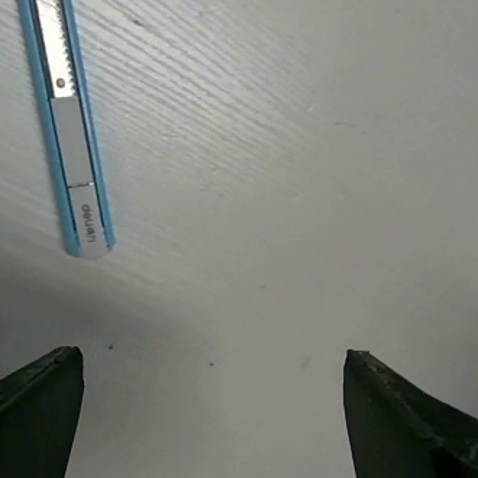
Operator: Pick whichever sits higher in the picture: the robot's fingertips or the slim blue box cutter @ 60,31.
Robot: the slim blue box cutter @ 60,31
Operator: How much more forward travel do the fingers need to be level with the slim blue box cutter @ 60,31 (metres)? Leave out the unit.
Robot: 0.120
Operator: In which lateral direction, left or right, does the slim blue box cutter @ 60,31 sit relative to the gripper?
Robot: left
